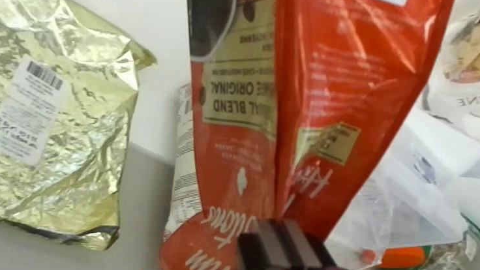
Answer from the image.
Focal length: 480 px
Prompt: Is there a label in view?
Response: Yes

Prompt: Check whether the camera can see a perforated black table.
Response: No

